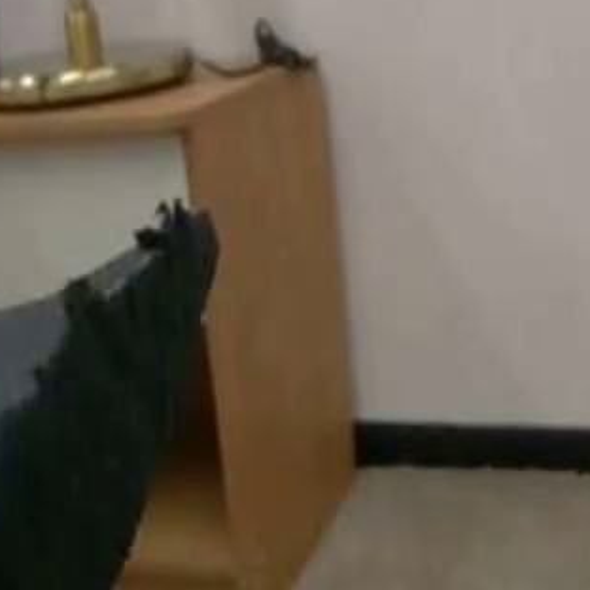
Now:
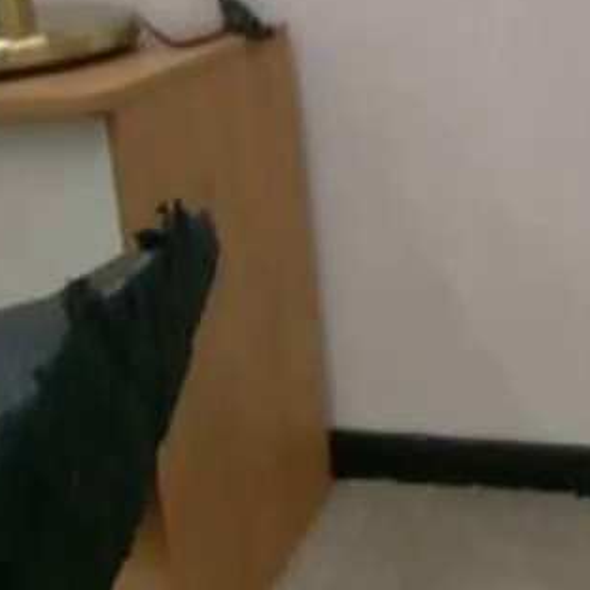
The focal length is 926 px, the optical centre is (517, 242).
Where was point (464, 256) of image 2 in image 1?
[477, 261]
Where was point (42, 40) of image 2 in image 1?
[112, 71]
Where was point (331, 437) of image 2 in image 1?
[356, 429]
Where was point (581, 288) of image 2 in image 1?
[582, 287]
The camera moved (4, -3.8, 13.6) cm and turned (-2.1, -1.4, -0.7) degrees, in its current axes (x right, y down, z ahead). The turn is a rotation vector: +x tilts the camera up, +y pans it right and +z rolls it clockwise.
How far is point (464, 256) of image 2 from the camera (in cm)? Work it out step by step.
Same point in image 1: (477, 261)
Lens distortion: small
Without the rotation = (477, 261) rotated by (2.1, 1.4, 0.7) degrees = (500, 227)
Parallax in x = 500 - 464 = 36 px
Pixels from centre = 500 - 517 = -17 px
Depth = (focal length × move right - pixels from centre × move ahead) / parallax = (926 × 4 - (-17) × 13.6) / 36 = (3704 - (-231.2)) / 36 = 3935.2 / 36 = 109.3 cm
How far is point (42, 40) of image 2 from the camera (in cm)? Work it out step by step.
Same point in image 1: (112, 71)
Lens distortion: small, but non-square pixels can throw off triangulation
Depth ≈ 85.4 cm
